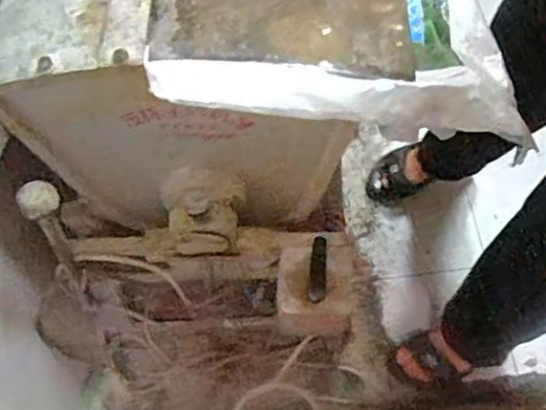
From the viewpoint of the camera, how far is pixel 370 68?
1.891 feet

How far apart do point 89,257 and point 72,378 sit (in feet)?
0.905

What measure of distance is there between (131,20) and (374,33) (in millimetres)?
222

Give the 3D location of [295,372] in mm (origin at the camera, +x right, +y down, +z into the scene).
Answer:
(41, 286, 1096)

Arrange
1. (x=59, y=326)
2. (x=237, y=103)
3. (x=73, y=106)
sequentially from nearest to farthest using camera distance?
1. (x=237, y=103)
2. (x=73, y=106)
3. (x=59, y=326)

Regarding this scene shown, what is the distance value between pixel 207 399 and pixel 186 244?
1.446 feet

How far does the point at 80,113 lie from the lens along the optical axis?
0.629 m

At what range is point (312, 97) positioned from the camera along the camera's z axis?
55.6 centimetres

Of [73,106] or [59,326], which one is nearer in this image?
[73,106]

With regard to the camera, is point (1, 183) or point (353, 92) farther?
point (1, 183)

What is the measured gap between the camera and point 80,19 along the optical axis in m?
0.583

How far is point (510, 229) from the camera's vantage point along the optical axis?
875 mm

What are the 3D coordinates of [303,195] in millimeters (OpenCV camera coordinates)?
(40, -13, 802)

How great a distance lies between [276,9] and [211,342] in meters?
0.731

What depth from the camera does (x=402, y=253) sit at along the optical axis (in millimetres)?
1244

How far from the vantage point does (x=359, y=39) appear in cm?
58.6

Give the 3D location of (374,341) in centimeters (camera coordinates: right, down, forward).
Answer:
(18.5, 24.6, 114.4)

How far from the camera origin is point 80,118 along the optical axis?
635 mm

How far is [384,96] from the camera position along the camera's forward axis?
563 mm

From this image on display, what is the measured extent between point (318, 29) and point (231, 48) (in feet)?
0.271

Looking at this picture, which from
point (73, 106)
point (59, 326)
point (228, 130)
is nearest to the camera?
point (73, 106)

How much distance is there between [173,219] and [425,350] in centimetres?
60.9
